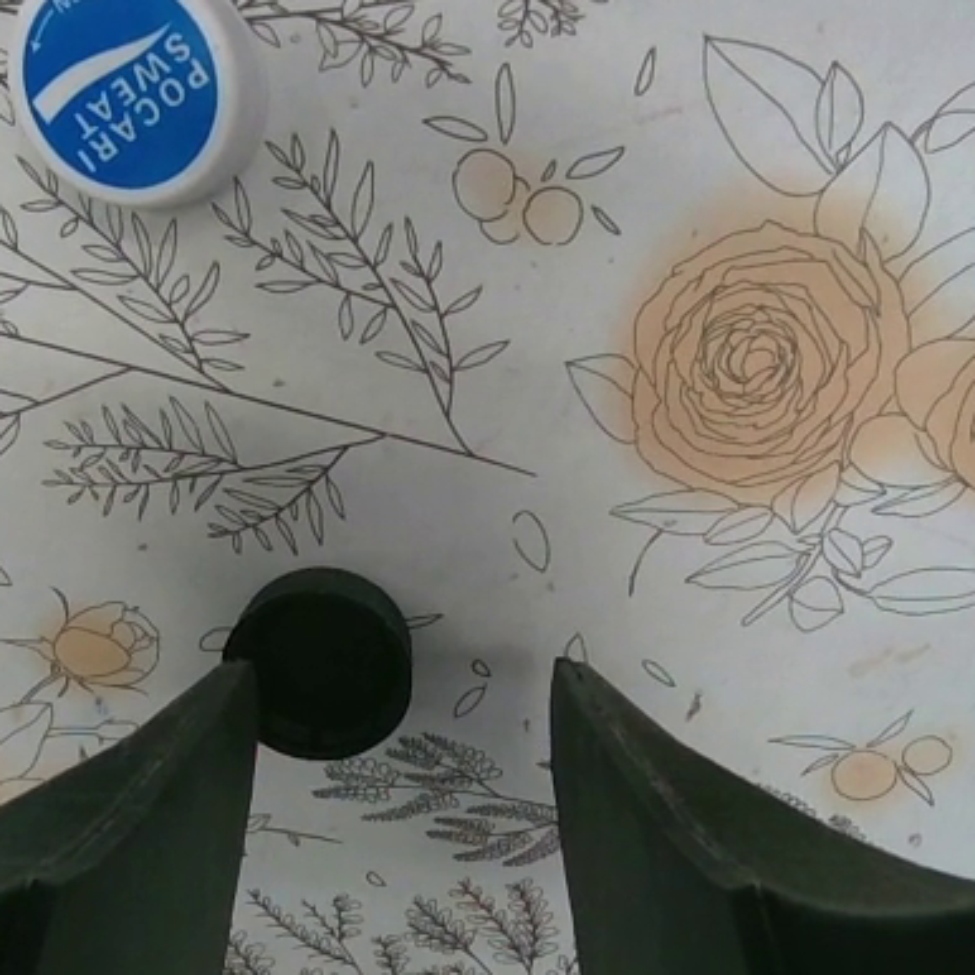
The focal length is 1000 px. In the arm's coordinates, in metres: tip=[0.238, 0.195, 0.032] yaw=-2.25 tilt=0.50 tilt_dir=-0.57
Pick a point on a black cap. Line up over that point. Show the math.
Black cap: pixel (324, 635)
Spot straight below the gripper: (408, 651)
Offset right in the picture ≈ -0.013 m
Offset up in the picture ≈ 0.002 m
Picture right, in the arm's axes = (cos(yaw), sin(yaw)) = (cos(-2.25), sin(-2.25)) = (-0.628, -0.778)
Picture up, in the arm's axes = (-sin(yaw), cos(yaw)) = (0.778, -0.628)
Move = offset right · picture right + offset up · picture up = -0.013 · (-0.628, -0.778) + 0.002 · (0.778, -0.628) = (0.010, 0.009) m
Target = tip + move = (0.238, 0.195) + (0.010, 0.009) = (0.248, 0.204) m
Length of the move = √(0.010² + 0.009²) = 0.013 m
Lined up before the move (within 0.02 m)? 0.013 < 0.02, so yes
